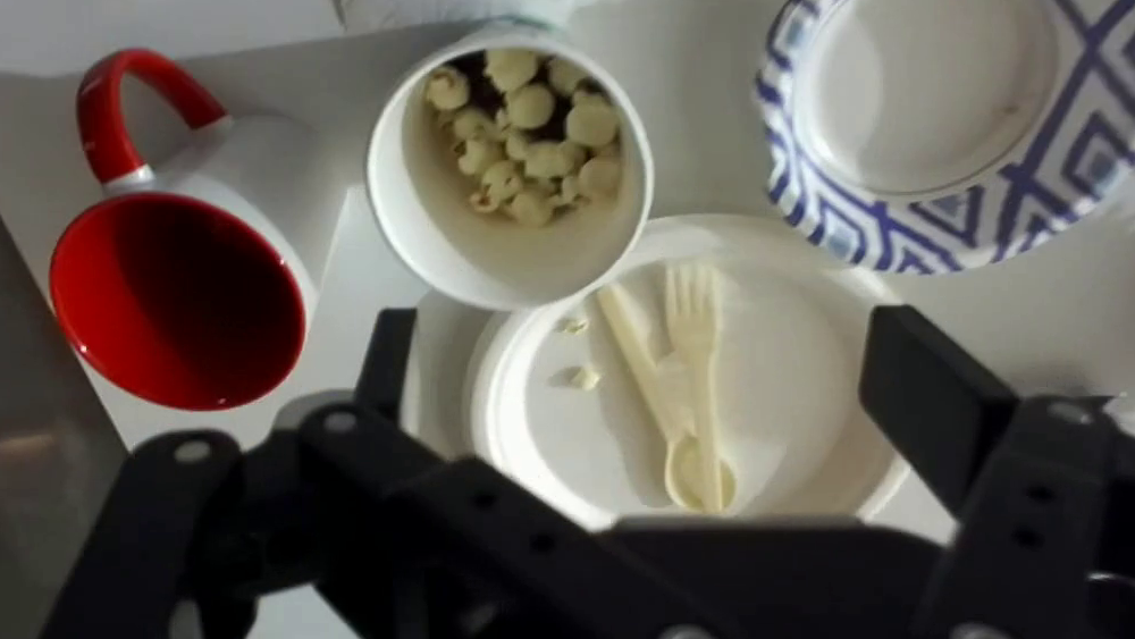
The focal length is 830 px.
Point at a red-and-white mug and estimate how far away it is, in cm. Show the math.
Location: (188, 262)
Opposite edges: (143, 398), (221, 107)
Size in the image = sqrt((221 - 143)^2 + (398 - 107)^2) = 301 px
Actual size ≈ 12.3 cm
Distance = focal length * actual size / size in the image = 830 * 12.3 / 301 = 33.9 cm
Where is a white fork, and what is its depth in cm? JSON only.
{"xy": [692, 279], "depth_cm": 38.3}
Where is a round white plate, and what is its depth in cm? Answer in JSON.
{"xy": [566, 438], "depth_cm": 43.7}
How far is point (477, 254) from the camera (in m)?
0.29
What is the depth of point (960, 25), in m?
0.33
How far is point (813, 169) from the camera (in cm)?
34.6
